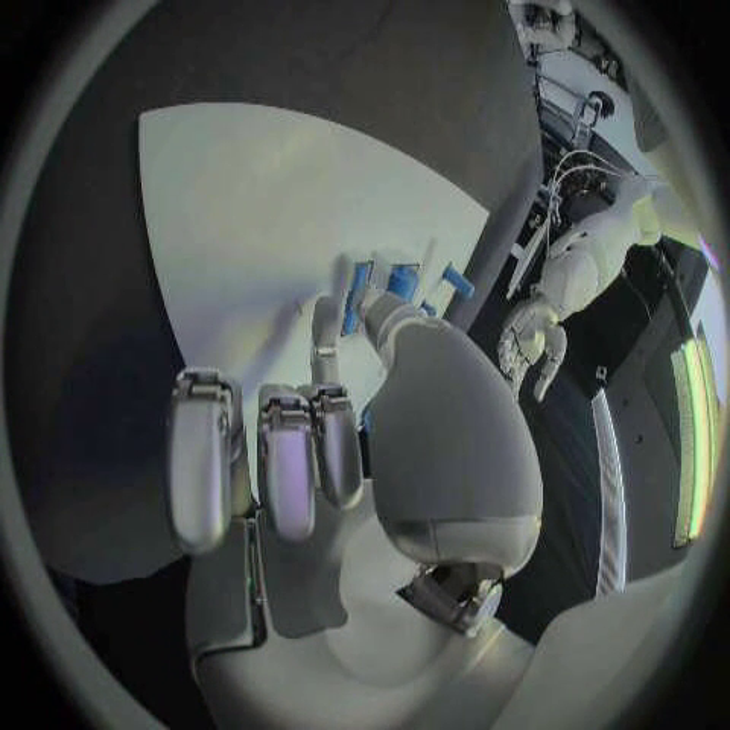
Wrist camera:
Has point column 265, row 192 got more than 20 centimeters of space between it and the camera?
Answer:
No.
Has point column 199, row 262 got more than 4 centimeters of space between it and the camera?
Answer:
Yes.
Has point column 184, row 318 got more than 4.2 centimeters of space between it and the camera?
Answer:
Yes.
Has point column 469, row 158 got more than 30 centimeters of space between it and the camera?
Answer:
No.
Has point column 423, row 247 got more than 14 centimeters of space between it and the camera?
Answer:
Yes.
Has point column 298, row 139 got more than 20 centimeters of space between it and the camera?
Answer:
No.
